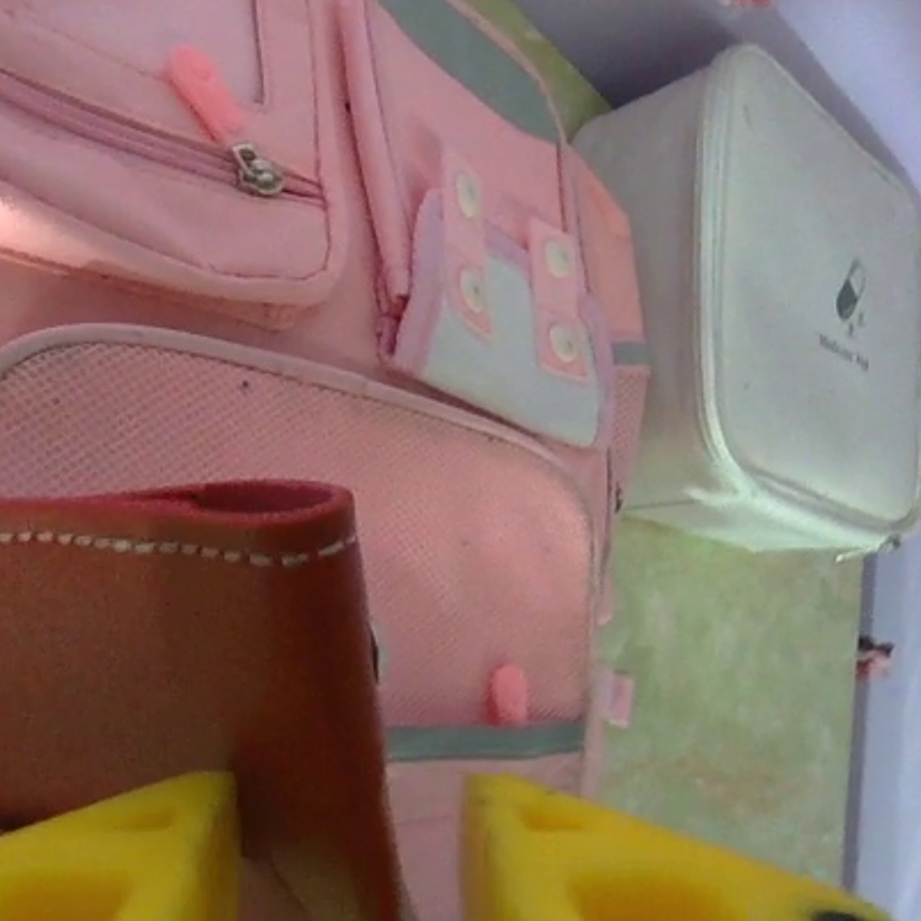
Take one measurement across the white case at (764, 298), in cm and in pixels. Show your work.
True size ≈ 25.9 cm
Edges: (729, 52), (801, 549)
Size in the image = √((801 − 729)² + (549 − 52)²) = 502 px
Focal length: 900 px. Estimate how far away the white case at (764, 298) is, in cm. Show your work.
Distance = focal length × true size / size in the image = 900 × 25.9 / 502 = 46.4 cm
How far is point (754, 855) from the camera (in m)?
0.573
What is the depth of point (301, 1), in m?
0.272
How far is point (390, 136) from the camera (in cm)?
27.3
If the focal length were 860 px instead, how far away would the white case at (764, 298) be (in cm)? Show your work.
Distance = focal length × true size / size in the image = 860 × 25.9 / 502 = 44.4 cm
